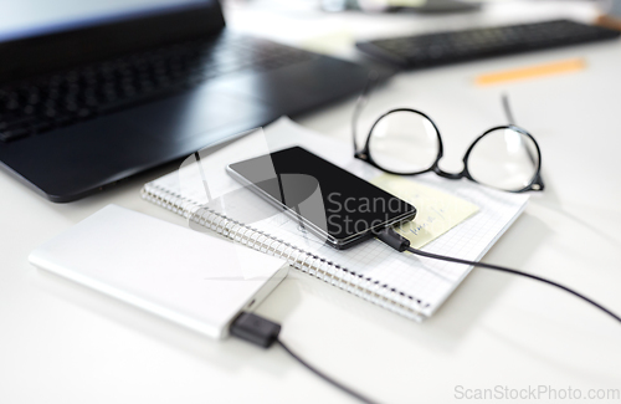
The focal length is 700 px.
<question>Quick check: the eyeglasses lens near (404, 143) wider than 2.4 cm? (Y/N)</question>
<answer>Y</answer>
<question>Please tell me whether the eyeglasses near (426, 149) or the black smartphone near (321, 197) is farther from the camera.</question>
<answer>The eyeglasses</answer>
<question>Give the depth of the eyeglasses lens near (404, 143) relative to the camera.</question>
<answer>Around 51.2 cm</answer>
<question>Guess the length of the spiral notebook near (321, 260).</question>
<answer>Around 20.3 cm</answer>
